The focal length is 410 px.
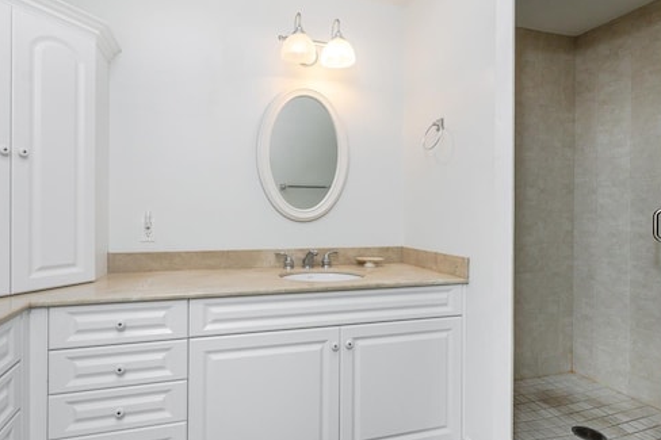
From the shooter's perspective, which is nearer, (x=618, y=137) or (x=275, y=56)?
(x=275, y=56)

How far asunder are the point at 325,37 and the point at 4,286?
2.05 m

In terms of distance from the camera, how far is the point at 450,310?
206 cm

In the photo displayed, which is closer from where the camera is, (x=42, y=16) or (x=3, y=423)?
(x=3, y=423)

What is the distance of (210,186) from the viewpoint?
224 cm

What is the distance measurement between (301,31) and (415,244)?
4.56 ft

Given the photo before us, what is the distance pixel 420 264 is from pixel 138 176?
1640mm

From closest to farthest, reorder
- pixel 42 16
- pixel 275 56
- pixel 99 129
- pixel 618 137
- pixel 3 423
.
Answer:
pixel 3 423 < pixel 42 16 < pixel 99 129 < pixel 275 56 < pixel 618 137

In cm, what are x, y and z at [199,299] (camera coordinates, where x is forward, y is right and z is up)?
(166, -53, -32)

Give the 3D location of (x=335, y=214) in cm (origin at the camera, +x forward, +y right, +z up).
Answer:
(252, 2, 4)

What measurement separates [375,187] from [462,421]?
4.40ft

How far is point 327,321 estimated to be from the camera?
1841mm

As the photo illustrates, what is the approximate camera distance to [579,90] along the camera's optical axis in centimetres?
307

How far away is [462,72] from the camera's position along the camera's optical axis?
207 centimetres

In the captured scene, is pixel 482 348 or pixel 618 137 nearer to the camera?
pixel 482 348

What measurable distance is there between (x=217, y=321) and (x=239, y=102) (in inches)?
48.7

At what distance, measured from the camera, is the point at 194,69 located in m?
2.19

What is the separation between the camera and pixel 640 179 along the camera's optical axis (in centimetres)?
271

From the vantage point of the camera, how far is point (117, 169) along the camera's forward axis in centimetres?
206

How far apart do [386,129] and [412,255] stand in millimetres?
802

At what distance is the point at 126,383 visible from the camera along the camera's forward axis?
1564 millimetres

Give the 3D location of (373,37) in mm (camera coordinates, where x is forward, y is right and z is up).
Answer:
(2564, 262, 1145)

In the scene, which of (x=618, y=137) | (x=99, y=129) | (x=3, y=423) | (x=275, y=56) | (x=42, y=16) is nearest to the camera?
(x=3, y=423)
